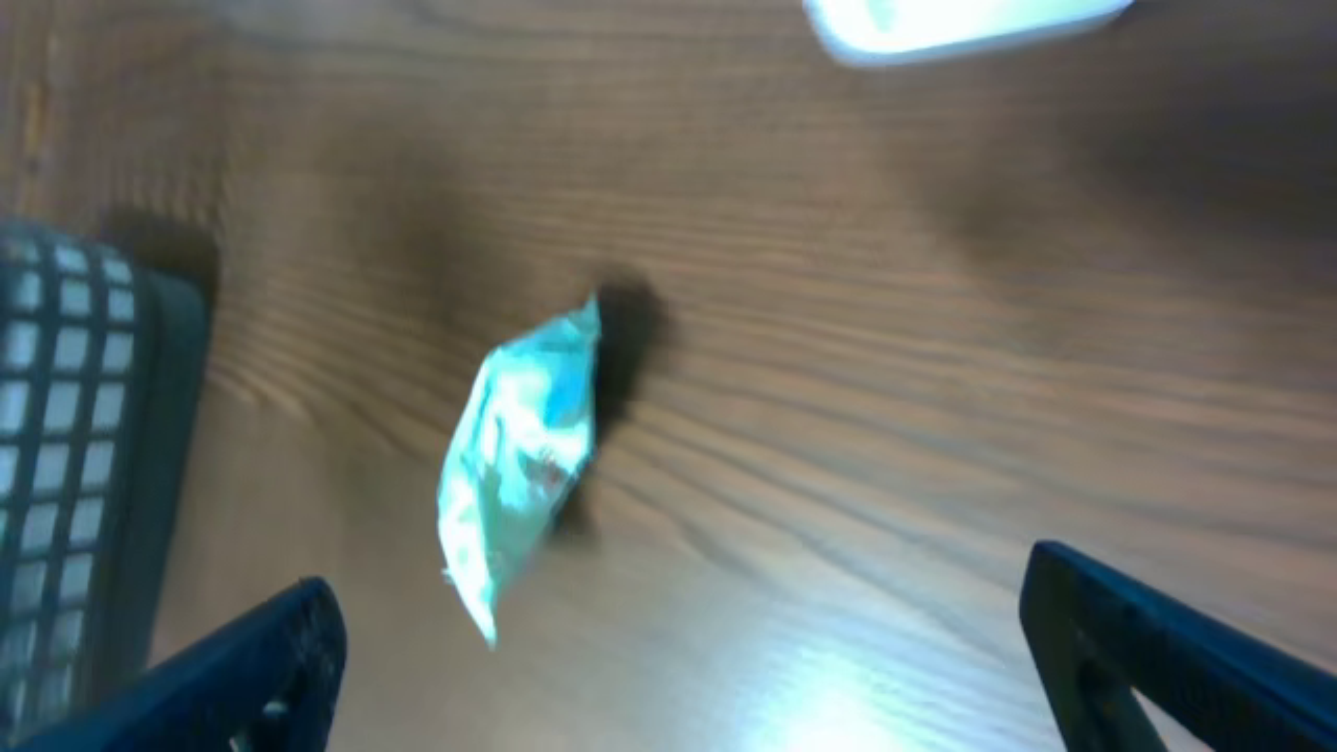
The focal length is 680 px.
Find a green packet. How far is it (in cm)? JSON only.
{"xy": [523, 445], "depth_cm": 23.8}
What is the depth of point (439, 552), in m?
0.320
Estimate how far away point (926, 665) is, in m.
0.208
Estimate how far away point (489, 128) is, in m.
0.322
